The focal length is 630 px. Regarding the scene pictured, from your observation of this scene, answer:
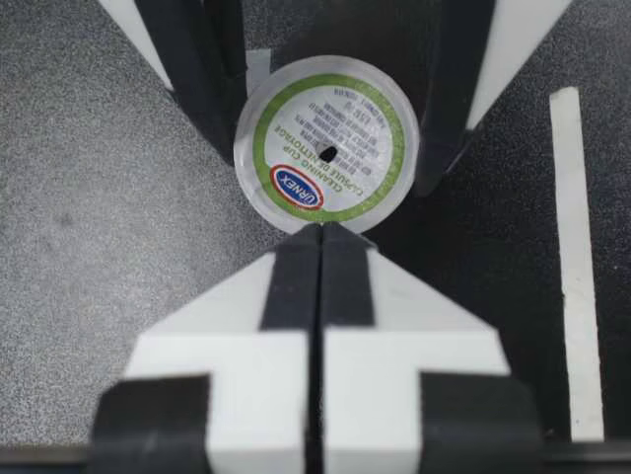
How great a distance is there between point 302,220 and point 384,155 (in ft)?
0.09

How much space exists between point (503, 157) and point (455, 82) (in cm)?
8.3

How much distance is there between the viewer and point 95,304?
0.20 m

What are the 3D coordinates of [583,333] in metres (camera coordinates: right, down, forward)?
(0.078, 0.025, 0.181)

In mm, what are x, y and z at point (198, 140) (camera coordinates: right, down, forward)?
(-38, -35, 211)

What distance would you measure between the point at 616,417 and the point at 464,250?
2.47 inches

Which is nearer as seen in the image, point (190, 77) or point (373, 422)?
point (373, 422)

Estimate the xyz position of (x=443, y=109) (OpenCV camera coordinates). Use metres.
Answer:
(0.026, -0.028, 0.126)

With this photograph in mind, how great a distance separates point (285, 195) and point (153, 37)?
0.171ft

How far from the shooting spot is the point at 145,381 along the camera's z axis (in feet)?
0.21

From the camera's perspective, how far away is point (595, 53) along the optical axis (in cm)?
19.8

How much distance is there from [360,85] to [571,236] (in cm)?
7.9

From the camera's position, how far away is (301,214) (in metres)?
0.16

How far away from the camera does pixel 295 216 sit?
0.16 meters

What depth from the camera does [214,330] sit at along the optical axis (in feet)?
0.24

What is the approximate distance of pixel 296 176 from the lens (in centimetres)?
16.1

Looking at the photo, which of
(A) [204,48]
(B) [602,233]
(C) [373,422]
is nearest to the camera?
(C) [373,422]

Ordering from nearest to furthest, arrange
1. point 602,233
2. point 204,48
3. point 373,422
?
point 373,422 → point 204,48 → point 602,233

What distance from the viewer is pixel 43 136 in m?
0.22

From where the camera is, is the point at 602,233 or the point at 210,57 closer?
the point at 210,57

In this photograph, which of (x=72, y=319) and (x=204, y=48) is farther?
(x=72, y=319)

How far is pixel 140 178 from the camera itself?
211mm
